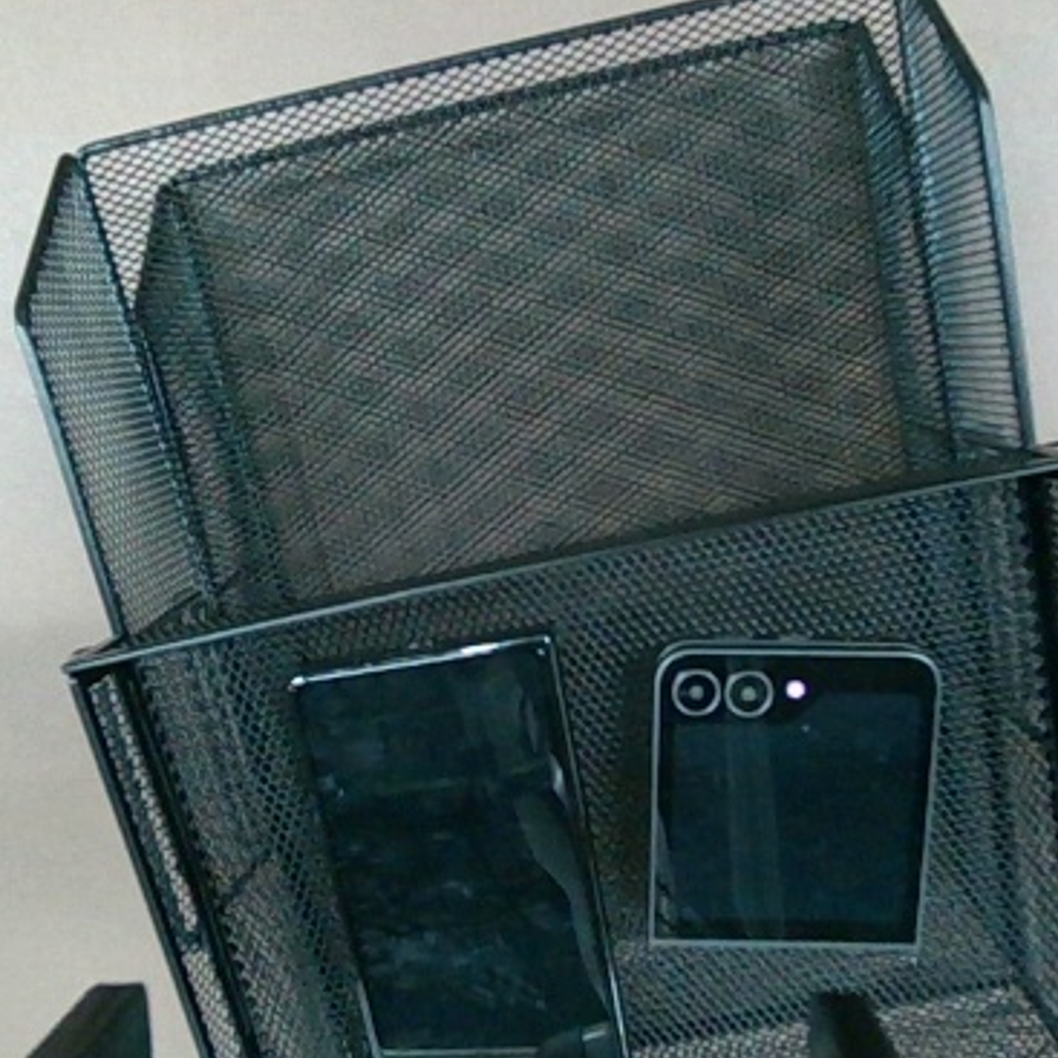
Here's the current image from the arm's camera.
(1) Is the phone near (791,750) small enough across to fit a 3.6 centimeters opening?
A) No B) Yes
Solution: A
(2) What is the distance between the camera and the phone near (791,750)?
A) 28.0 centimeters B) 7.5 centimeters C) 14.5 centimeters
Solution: A
